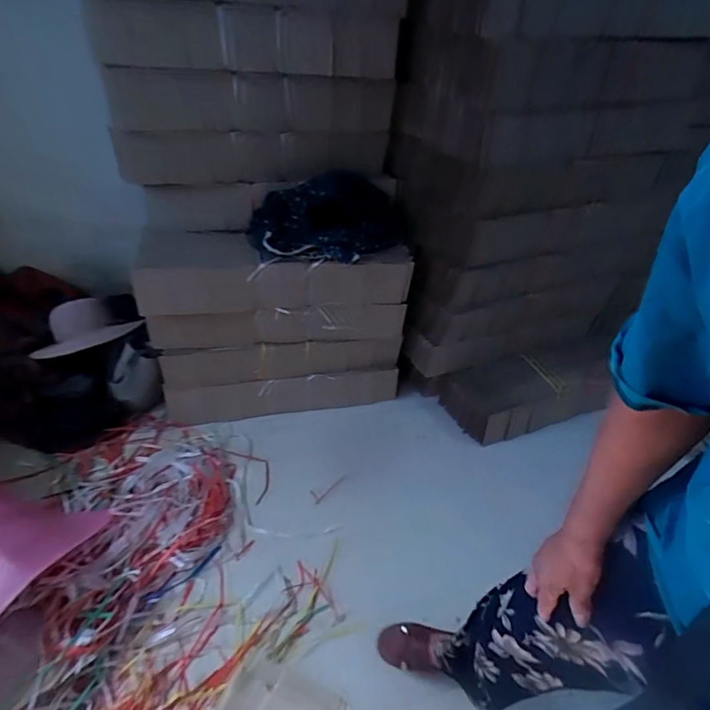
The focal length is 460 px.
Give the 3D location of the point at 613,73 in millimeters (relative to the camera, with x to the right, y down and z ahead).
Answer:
(649, -706, 1149)

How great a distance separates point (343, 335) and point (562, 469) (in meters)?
0.801

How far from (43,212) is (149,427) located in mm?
775

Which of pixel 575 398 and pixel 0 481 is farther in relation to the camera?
pixel 575 398

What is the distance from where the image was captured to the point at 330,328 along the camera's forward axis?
1.346m

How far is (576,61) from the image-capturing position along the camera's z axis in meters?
1.076

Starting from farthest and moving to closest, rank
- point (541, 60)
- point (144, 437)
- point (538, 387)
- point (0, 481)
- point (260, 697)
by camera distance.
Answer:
point (538, 387)
point (144, 437)
point (0, 481)
point (541, 60)
point (260, 697)

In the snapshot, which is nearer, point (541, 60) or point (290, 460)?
point (541, 60)

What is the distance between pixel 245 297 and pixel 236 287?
0.034 metres

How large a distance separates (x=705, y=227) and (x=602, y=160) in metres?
1.324

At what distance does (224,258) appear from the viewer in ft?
3.990

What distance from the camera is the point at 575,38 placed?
1041 millimetres

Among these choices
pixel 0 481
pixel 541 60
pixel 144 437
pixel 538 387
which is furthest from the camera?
pixel 538 387

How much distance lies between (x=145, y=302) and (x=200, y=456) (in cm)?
44.3

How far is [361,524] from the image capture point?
1.277 meters

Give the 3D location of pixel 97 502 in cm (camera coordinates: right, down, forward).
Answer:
(-65.7, 37.5, 116.9)

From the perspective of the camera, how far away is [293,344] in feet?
4.509

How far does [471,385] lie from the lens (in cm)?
152.2

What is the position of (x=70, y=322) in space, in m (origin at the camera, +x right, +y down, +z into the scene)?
(-0.846, -0.095, 1.362)

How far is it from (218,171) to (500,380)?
1086mm

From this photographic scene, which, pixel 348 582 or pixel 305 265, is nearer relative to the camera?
pixel 348 582

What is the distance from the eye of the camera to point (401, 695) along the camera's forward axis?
90.7cm

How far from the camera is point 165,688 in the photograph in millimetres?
877
